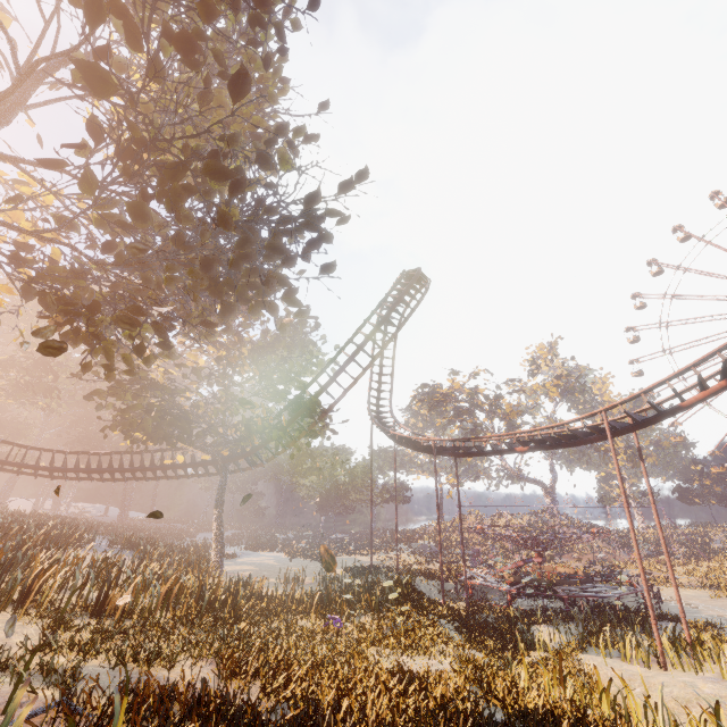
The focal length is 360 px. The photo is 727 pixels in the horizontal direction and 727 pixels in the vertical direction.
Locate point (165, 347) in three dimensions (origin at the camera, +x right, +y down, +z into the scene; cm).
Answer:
(-460, -38, 843)

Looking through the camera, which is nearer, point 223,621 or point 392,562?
point 223,621

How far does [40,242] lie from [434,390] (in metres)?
50.5

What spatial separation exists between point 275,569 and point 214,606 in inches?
682

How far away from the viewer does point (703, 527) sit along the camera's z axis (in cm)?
6544

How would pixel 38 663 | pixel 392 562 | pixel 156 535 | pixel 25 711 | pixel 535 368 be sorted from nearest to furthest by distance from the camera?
pixel 25 711
pixel 38 663
pixel 392 562
pixel 156 535
pixel 535 368

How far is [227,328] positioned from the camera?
11.3 meters

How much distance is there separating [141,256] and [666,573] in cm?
4926

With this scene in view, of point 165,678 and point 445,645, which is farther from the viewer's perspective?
point 445,645

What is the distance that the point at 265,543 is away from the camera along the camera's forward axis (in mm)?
45438

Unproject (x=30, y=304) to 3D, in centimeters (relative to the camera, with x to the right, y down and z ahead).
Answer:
(-3709, -651, 4044)

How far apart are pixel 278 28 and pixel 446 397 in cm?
5568

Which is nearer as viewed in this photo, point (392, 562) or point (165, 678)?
point (165, 678)

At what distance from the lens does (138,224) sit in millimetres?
6230

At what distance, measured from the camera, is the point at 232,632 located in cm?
1009

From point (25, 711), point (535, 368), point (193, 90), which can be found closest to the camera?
point (25, 711)

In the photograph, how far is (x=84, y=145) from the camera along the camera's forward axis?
444cm

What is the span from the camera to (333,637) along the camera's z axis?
1202cm

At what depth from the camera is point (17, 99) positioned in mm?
6875

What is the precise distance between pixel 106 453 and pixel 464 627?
1076 inches

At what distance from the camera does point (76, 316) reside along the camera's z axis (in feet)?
26.5

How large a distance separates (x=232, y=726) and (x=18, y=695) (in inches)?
93.3

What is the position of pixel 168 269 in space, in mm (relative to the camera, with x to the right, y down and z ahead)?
(-3611, -1737, 6738)
